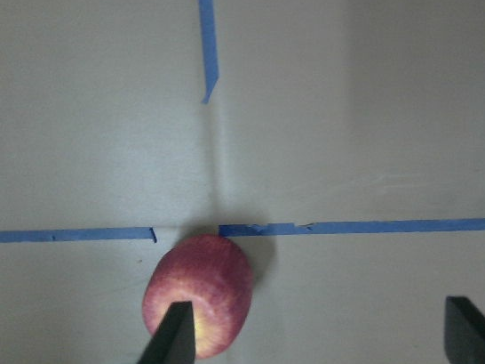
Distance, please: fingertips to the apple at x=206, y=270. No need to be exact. 13 cm
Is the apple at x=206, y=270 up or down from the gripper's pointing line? down
